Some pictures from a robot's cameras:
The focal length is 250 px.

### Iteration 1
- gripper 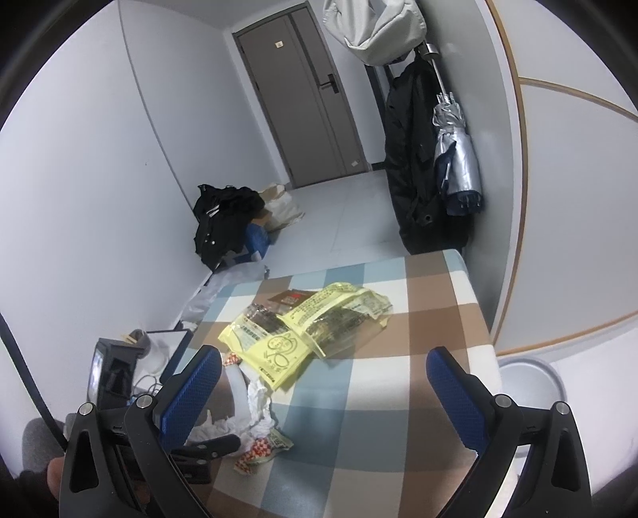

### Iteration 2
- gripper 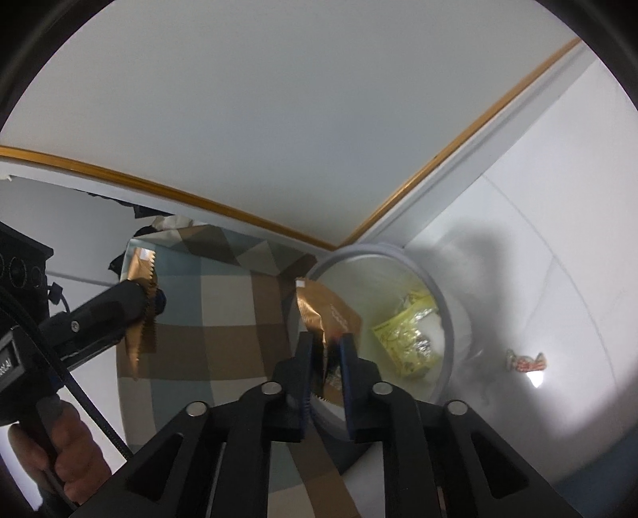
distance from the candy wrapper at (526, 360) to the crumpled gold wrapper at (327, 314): 37 centimeters
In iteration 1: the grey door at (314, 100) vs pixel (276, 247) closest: pixel (276, 247)
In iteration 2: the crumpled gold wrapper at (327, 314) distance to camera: 12 centimeters
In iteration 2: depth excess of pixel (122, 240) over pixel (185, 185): 113 centimeters
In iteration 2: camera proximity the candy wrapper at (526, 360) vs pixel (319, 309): pixel (319, 309)
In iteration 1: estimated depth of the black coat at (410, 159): 41 centimeters
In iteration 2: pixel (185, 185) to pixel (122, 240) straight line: 177 centimeters
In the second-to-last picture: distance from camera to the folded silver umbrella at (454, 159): 33 centimeters
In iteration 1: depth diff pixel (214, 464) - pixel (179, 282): -94 centimeters
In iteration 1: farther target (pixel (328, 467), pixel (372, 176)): pixel (372, 176)
